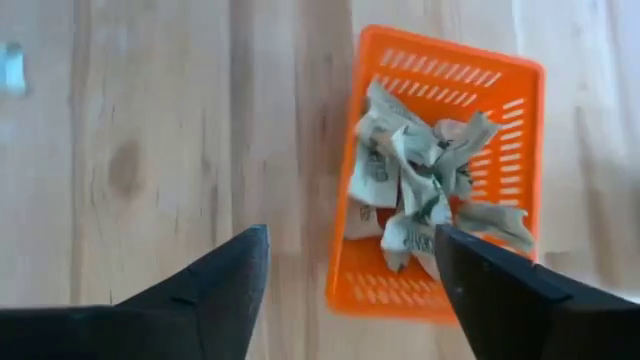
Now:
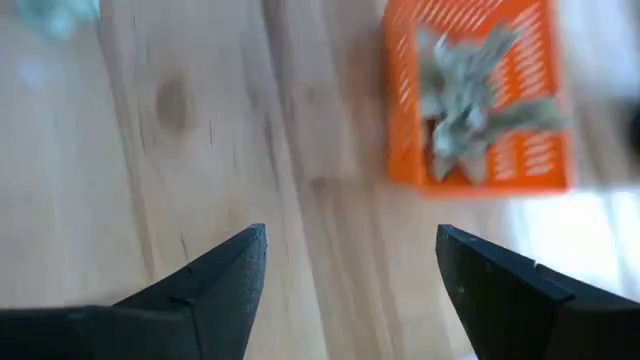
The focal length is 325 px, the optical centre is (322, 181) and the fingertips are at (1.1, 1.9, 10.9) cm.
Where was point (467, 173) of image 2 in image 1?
[426, 269]
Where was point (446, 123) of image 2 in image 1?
[403, 215]
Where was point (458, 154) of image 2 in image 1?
[414, 249]
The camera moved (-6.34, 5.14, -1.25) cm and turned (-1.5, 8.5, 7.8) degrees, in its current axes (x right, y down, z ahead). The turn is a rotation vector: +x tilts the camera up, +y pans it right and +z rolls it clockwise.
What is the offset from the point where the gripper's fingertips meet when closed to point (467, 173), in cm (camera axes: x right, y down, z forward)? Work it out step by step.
Same point in image 1: (426, 269)
Lens distortion: small
Without the rotation = (426, 269) rotated by (1.5, -8.5, -7.8) degrees = (384, 246)
Parallax in x = 384 - 467 = -83 px
Pixels from centre = 384 - 322 = 62 px
Depth = (focal length × move right - pixels from centre × move ahead) / parallax = (325 × (-6.34) - 62 × (-1.25)) / (-83) = (-2060.5 - (-77.5)) / (-83) = -1983 / (-83) = 23.9 cm
Right of the camera = (x - centre x) × depth / focal length = (467 - 322) × 23.9 / 325 = 10.7 cm
Down from the camera = (y - centre y) × depth / focal length = (173 - 181) × 23.9 / 325 = -0.6 cm
Offset = (right, down, depth) - fingertips = (10.7, -0.6, 23.9) - (1.1, 1.9, 10.9) = (9.6, -2.5, 13.0) cm
Between the fingers? no
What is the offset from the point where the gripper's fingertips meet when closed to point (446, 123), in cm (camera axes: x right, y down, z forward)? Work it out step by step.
Same point in image 1: (403, 215)
Lens distortion: small
Without the rotation = (403, 215) rotated by (1.5, -8.5, -7.8) degrees = (356, 198)
Parallax in x = 356 - 446 = -90 px
Pixels from centre = 356 - 322 = 34 px
Depth = (focal length × move right - pixels from centre × move ahead) / parallax = (325 × (-6.34) - 34 × (-1.25)) / (-90) = (-2060.5 - (-42.5)) / (-90) = -2018 / (-90) = 22.4 cm
Right of the camera = (x - centre x) × depth / focal length = (446 - 322) × 22.4 / 325 = 8.5 cm
Down from the camera = (y - centre y) × depth / focal length = (123 - 181) × 22.4 / 325 = -4.0 cm
Offset = (right, down, depth) - fingertips = (8.5, -4.0, 22.4) - (1.1, 1.9, 10.9) = (7.4, -5.9, 11.5) cm
Between the fingers? no
